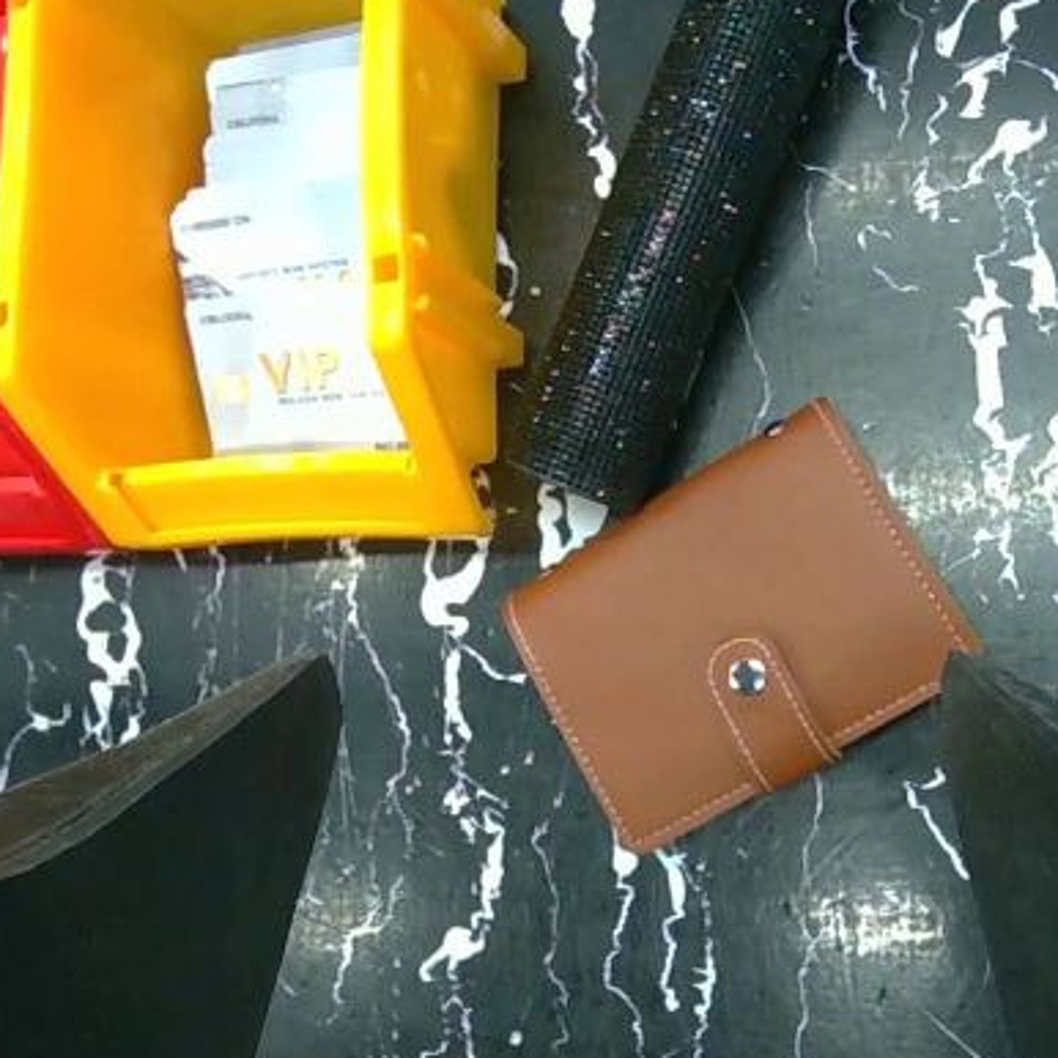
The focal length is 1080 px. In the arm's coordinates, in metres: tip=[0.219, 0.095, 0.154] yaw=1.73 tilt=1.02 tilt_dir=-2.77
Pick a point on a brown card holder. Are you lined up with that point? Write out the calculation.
Brown card holder: pixel (763, 618)
Going straight down, the gripper lands at: (798, 676)
Offset right in the picture ≈ -0.009 m
Offset up in the picture ≈ 0.015 m
Picture right, in the arm's axes = (cos(yaw), sin(yaw)) = (cos(1.73), sin(1.73)) = (-0.159, 0.987)
Picture up, in the arm's axes = (-sin(yaw), cos(yaw)) = (-0.987, -0.159)
Move = offset right × picture right + offset up × picture up = -0.009 × (-0.159, 0.987) + 0.015 × (-0.987, -0.159) = (-0.013, -0.011) m
Goal = tip + move = (0.219, 0.095) + (-0.013, -0.011) = (0.206, 0.084) m
Length of the move = √((-0.013)² + (-0.011)²) = 0.017 m
Lined up (within 0.02 m)? 0.017 < 0.02, so yes
